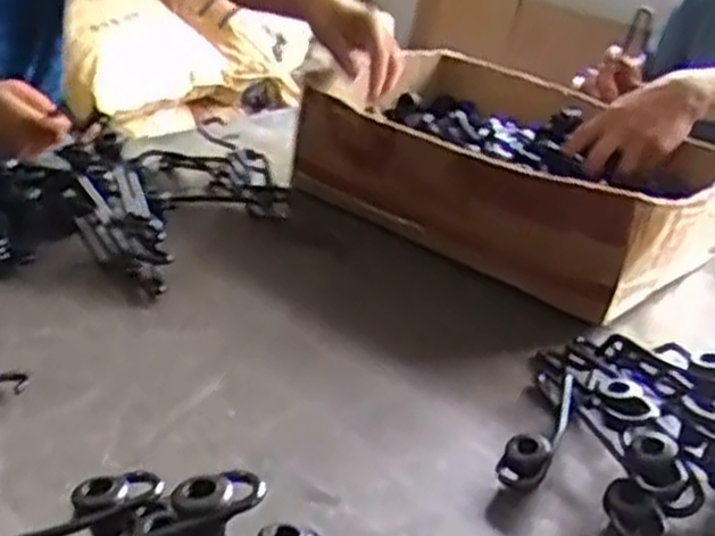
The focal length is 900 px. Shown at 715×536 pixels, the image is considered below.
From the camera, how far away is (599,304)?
0.83m

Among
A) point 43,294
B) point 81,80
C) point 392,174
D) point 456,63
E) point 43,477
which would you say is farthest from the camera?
point 81,80

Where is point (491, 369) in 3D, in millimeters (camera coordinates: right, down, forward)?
(116, 88, 782)

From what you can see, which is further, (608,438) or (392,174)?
(392,174)

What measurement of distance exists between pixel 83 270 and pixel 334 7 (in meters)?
0.40

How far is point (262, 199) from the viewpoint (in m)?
0.98

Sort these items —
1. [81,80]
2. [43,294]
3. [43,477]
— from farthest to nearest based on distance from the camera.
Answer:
[81,80] > [43,294] > [43,477]

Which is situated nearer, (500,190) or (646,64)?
(500,190)

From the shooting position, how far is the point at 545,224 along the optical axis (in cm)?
83.9

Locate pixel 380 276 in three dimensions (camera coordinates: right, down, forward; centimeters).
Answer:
(2.6, 1.0, 105.3)

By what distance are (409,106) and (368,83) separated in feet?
0.51

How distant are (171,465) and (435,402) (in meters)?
0.23

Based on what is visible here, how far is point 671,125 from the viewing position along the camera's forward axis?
102.0cm

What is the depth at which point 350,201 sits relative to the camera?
1016 millimetres

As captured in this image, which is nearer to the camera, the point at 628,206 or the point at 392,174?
the point at 628,206

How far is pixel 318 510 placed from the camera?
61.0 cm

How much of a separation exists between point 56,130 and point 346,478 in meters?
0.57

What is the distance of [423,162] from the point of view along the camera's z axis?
35.89 inches

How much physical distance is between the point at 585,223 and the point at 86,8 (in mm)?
1695

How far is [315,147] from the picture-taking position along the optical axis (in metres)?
1.00

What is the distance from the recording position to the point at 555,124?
111.0 cm

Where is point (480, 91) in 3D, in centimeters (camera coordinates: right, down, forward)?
(16.4, -23.6, 120.8)

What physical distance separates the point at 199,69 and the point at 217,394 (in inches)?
67.70
